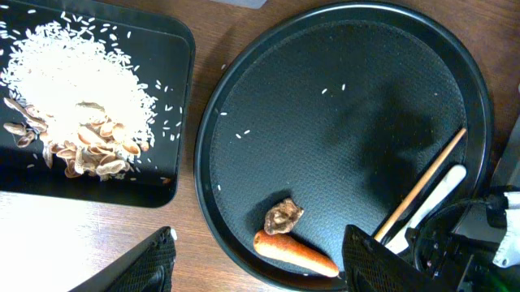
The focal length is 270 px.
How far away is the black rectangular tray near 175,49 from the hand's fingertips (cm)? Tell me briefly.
About 24.1cm.
